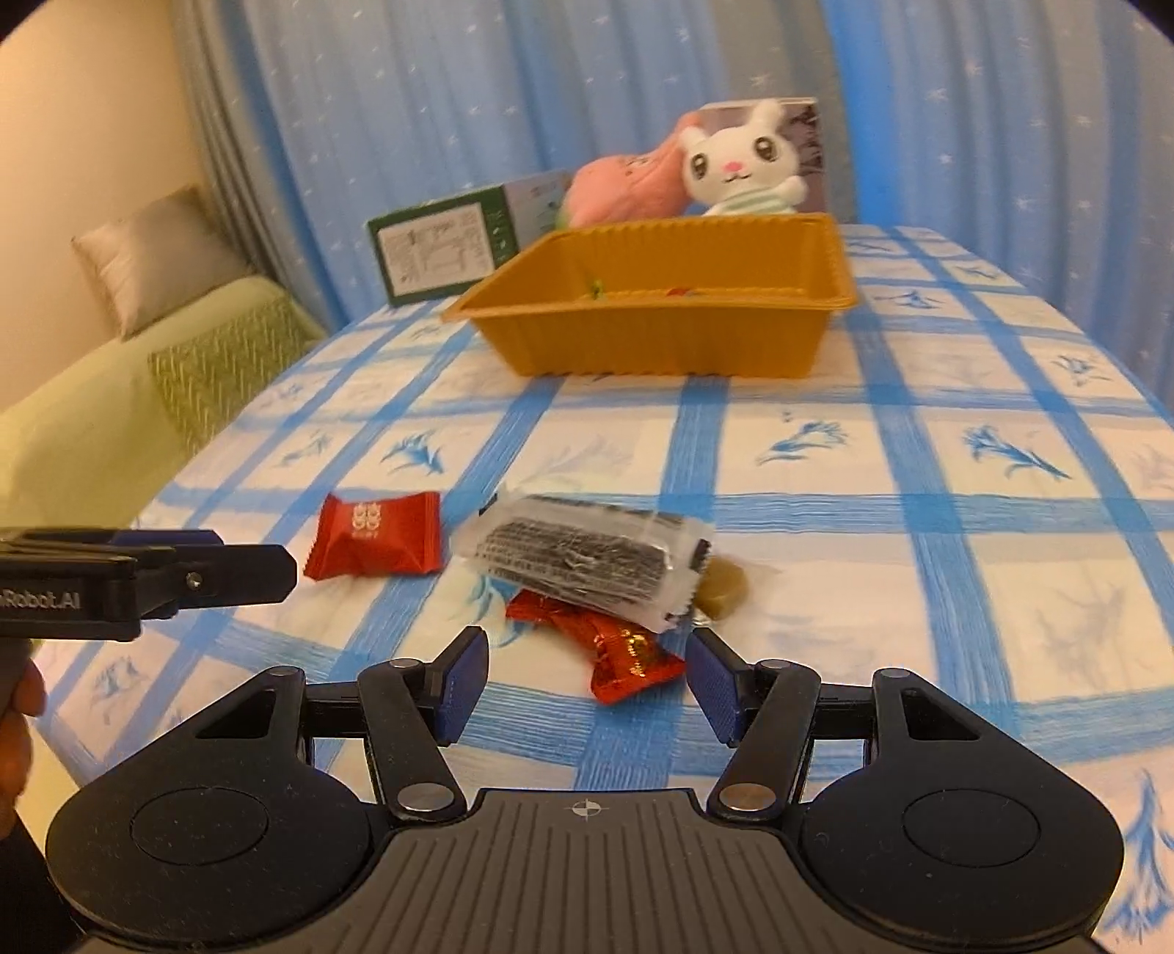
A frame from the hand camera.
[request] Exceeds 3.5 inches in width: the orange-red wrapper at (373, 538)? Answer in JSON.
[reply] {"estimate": false}
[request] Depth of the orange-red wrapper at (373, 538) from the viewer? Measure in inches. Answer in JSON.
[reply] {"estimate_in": 10}
